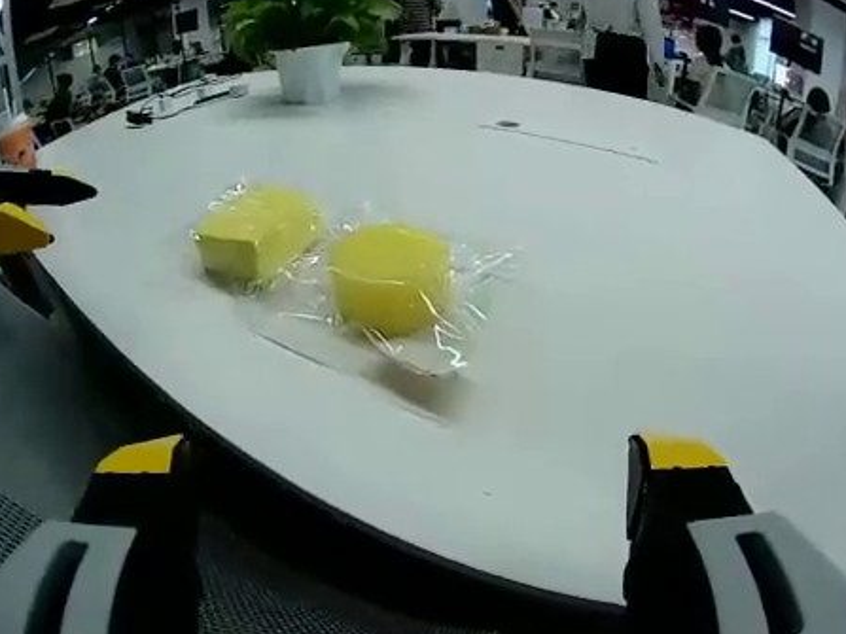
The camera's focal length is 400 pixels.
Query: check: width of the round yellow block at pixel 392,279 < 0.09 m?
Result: Yep
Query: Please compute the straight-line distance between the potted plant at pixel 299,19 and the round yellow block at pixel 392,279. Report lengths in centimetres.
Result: Roughly 68.8 cm
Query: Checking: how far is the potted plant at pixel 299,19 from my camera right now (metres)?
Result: Roughly 0.656 m
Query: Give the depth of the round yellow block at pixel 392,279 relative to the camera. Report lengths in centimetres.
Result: Roughly 22.4 cm
